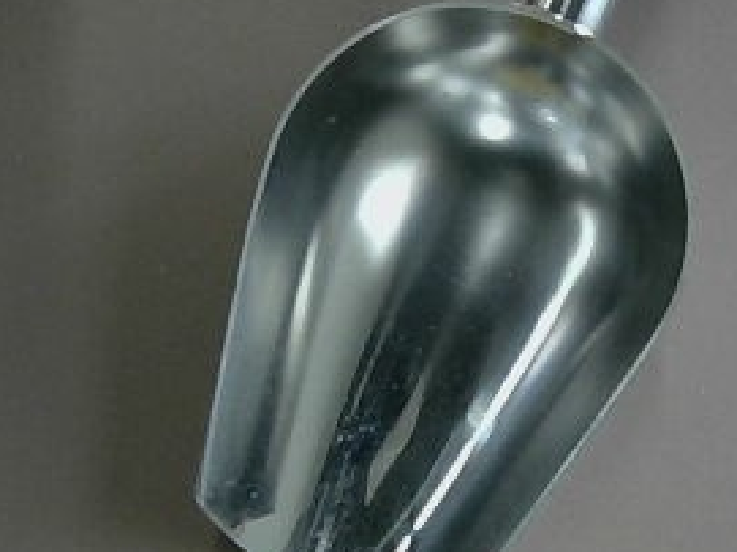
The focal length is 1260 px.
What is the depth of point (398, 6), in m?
0.32
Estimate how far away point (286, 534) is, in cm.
30.1
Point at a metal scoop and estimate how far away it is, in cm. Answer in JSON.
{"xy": [439, 343], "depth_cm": 29.4}
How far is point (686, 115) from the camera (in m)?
0.32
